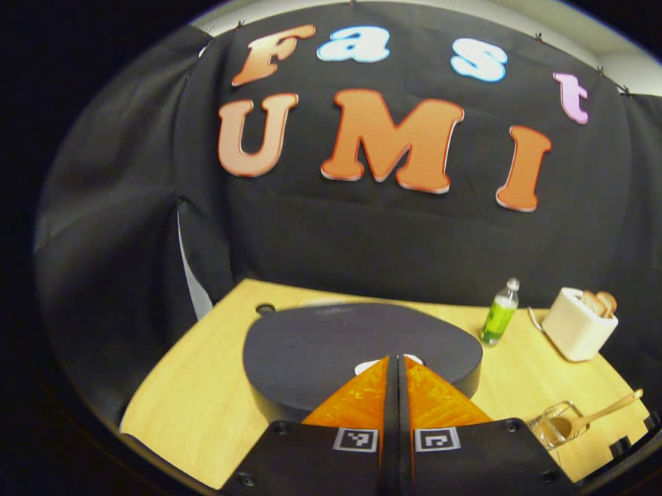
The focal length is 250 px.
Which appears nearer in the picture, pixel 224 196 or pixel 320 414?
pixel 320 414

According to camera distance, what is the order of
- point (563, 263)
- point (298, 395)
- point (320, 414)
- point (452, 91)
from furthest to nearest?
point (563, 263)
point (452, 91)
point (298, 395)
point (320, 414)

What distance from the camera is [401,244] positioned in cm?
70.7

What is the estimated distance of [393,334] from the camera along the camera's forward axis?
232 mm

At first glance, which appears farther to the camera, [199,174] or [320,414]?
[199,174]

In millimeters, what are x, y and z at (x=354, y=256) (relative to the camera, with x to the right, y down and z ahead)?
(72, 30, 761)

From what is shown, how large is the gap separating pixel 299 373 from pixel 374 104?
2.340ft

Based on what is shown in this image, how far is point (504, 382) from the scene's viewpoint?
1.082 feet

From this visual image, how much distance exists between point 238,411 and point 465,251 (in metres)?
0.765

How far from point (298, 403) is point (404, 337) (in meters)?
0.136

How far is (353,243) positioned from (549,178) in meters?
0.696

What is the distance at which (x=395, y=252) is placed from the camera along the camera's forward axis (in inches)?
28.39

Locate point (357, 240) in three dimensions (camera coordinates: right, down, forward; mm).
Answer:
(81, -26, 738)

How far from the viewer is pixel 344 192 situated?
0.694 meters

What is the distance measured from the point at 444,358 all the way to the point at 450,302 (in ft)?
2.114

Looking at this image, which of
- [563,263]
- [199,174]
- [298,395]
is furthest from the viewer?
[199,174]

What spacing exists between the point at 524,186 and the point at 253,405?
0.941 meters

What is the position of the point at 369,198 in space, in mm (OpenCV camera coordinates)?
(108, -162, 681)

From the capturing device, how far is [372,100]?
0.565 m

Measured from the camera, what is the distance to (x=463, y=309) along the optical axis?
0.664m

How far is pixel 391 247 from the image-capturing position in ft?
2.355

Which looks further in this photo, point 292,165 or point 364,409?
point 292,165

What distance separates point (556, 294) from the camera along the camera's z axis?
61.7 centimetres
